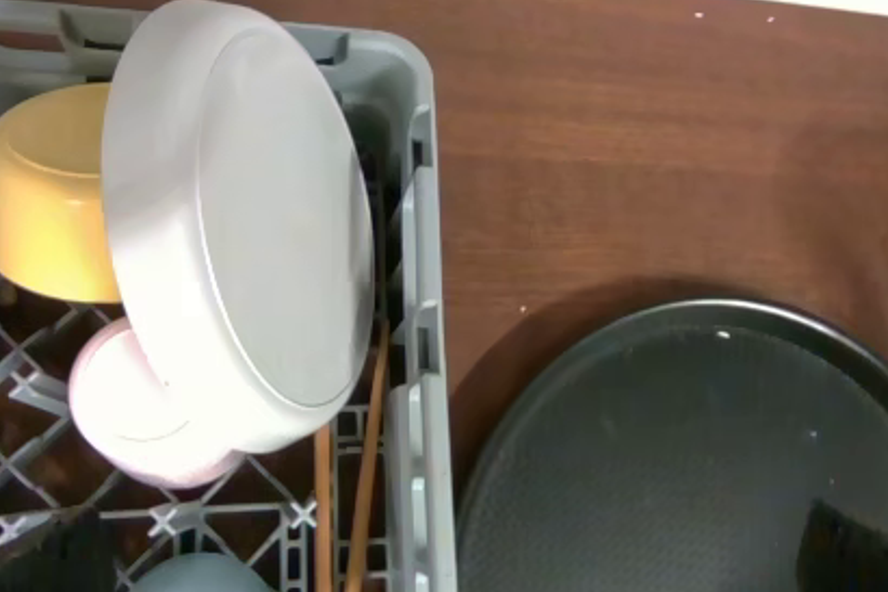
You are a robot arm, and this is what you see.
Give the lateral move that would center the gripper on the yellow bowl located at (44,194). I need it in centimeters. 16.1 to the left
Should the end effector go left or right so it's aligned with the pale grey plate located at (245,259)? left
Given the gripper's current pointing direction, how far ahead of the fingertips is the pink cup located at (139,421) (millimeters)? 141
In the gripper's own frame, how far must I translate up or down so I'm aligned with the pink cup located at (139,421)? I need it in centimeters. 8.5 down
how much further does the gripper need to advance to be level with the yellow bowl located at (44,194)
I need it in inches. 7.5
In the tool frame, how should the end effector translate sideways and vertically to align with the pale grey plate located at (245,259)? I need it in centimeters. 7.2 to the left and 2.3 down
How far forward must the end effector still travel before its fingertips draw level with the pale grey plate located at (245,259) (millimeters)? 149
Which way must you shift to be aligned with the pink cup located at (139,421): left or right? left
